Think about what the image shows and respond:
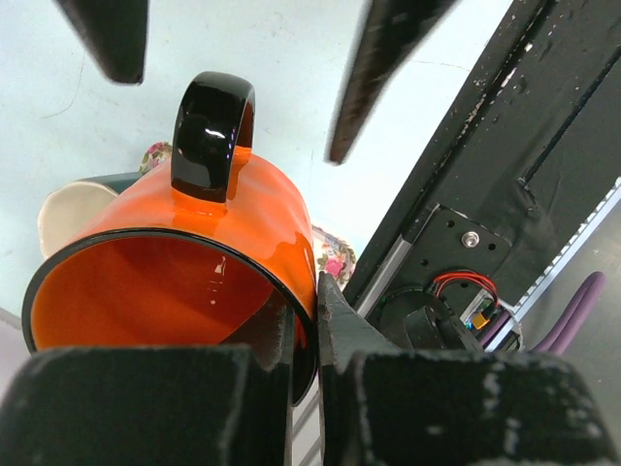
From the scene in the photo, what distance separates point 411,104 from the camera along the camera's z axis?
0.306 m

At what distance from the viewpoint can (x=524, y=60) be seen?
284 millimetres

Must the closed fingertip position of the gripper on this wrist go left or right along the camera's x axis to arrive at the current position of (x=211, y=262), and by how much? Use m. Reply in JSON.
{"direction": "left", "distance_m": 0.043}

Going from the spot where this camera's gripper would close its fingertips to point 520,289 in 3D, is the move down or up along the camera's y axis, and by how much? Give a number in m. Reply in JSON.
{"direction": "down", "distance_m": 0.029}

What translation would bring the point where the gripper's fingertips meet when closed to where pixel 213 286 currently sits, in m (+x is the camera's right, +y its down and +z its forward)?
(-0.042, 0.004, 0.015)

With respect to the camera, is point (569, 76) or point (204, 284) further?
point (569, 76)

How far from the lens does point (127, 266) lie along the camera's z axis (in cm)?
14.6

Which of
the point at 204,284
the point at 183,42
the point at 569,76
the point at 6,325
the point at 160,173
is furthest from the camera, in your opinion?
the point at 6,325

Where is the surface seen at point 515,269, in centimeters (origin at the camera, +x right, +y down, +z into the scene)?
(17.4, 2.9, 32.5)

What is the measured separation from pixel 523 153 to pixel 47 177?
43.8 cm

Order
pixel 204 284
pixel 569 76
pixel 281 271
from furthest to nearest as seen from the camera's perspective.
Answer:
pixel 569 76 > pixel 204 284 > pixel 281 271

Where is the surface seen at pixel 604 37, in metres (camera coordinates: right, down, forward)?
(0.209, -0.143, 0.272)

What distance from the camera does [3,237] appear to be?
1.310ft

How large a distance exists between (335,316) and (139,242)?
0.311ft

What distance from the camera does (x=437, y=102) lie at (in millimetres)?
303

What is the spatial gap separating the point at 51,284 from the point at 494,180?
1.006ft

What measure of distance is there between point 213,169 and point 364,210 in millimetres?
246

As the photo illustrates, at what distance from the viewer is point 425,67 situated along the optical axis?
0.297 m

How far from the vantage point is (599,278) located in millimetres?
319

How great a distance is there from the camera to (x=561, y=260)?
0.320 meters

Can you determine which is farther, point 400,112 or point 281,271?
point 400,112

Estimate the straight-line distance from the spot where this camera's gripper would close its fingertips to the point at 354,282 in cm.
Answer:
21.9

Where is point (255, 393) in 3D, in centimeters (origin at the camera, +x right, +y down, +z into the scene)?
(-0.6, 1.7, 4.1)

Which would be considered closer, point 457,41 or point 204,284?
point 204,284

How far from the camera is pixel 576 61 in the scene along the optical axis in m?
0.278

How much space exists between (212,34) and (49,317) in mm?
276

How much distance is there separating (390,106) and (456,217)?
0.354ft
